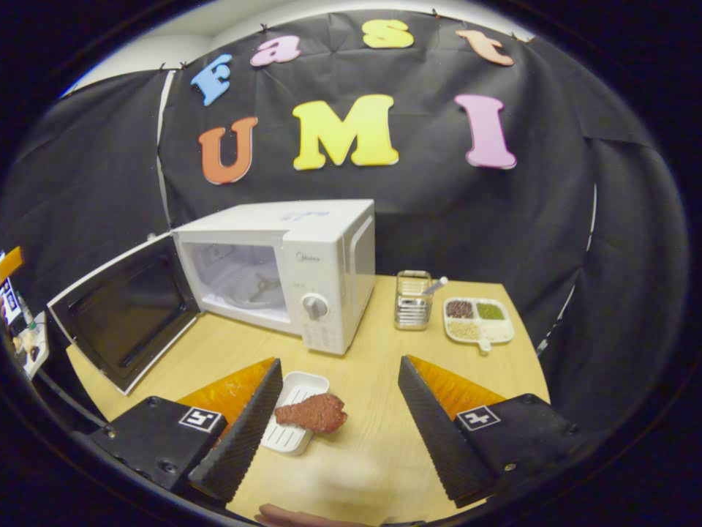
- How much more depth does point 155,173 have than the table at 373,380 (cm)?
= 34.9
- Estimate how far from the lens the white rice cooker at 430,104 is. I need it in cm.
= not in this picture
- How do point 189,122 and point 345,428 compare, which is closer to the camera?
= point 345,428
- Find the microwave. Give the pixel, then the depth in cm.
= 294,271, 33.8 cm
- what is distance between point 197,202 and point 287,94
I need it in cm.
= 60.7
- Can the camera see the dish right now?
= yes
